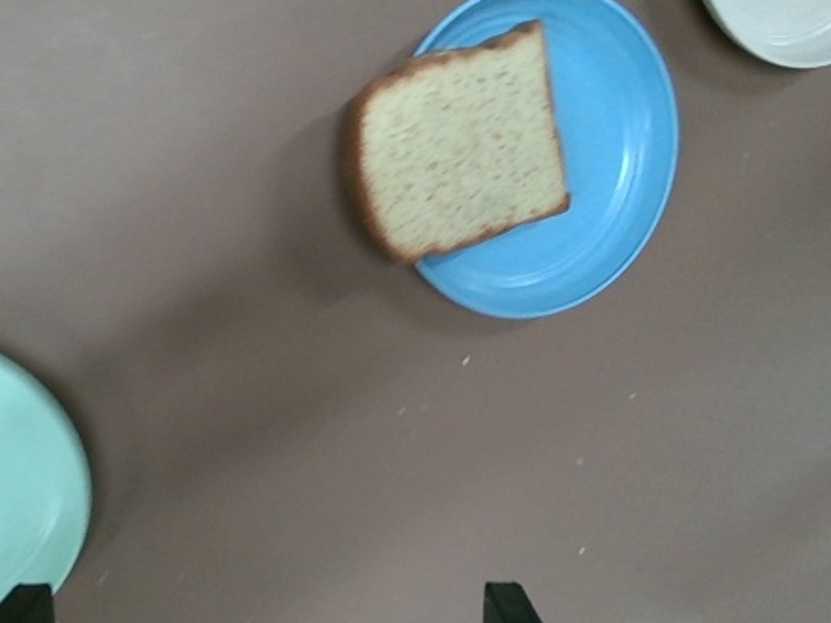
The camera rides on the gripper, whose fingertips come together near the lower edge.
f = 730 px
does the tool need to go right to center on the bread slice
Answer: Yep.
Report the distance the blue plate located at [615, 98] lies ahead of the fingertips along the gripper's heading. Round it.
Answer: 0.31 metres.
What up/down adjustment of the end effector, in its own frame, centers it on the bread slice? Round it.
Answer: Up by 0.13 metres.
Is the blue plate located at [615, 98] left or right of the gripper, and by how much? Round it.
Answer: Right by 0.20 metres.
From this vantage point, how far off is the bread slice? Round it.
Answer: 0.41 metres.
